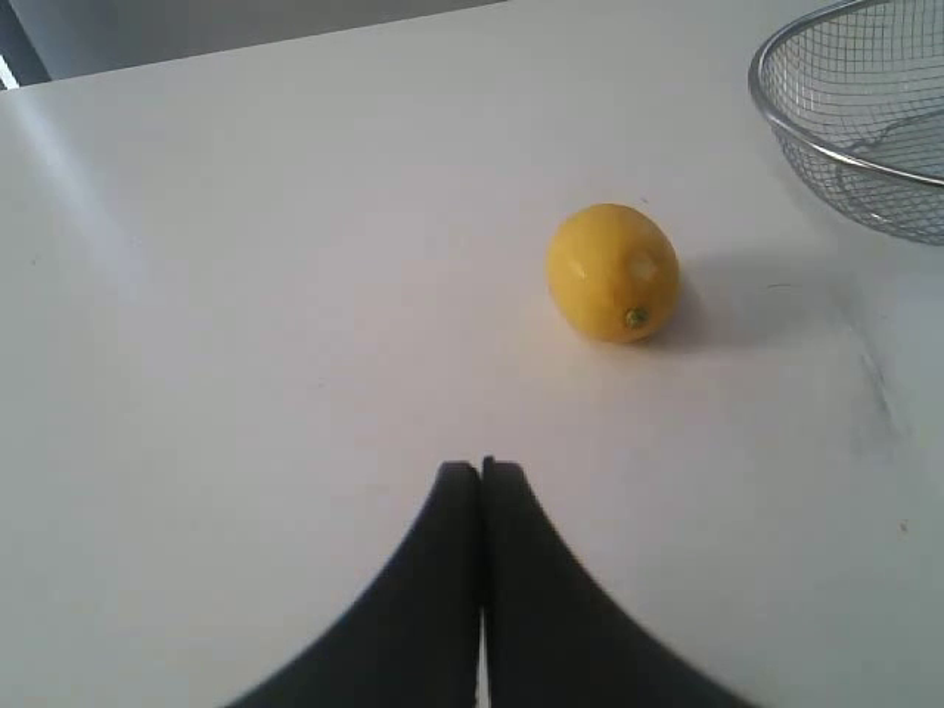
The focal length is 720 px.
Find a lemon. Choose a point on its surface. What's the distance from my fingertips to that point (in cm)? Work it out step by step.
Where the fingertips would meet: at (479, 514), depth ≈ 12.0 cm
Lemon: at (615, 272), depth ≈ 28.2 cm
Forward = object depth - fingertip depth = 28.2 - 12.0 = 16.2 cm
Right of the fingertips ≈ 5.5 cm
Down from the fingertips ≈ -5.1 cm
Total distance = √(forward² + right² + down²) = √(16.2² + 5.5² + (-5.1)²) = 17.9 cm
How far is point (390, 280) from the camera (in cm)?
37.2
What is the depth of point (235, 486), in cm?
28.4
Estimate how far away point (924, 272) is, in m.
0.330
